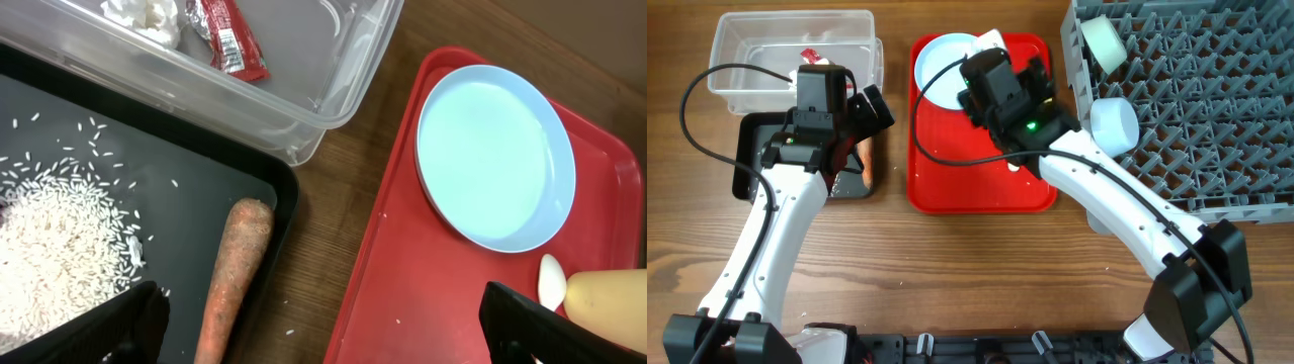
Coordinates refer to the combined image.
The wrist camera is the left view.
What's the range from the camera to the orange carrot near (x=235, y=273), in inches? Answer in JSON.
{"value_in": 8.9}
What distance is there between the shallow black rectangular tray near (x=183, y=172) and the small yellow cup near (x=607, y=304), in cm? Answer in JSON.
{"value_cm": 38.0}
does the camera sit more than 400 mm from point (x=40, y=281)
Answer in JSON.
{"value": false}
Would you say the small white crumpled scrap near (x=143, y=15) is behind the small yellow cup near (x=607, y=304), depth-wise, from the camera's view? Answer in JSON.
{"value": false}
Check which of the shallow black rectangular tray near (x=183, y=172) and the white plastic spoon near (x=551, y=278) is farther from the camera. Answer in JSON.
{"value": "white plastic spoon"}
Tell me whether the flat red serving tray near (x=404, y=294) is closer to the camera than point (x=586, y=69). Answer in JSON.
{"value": true}
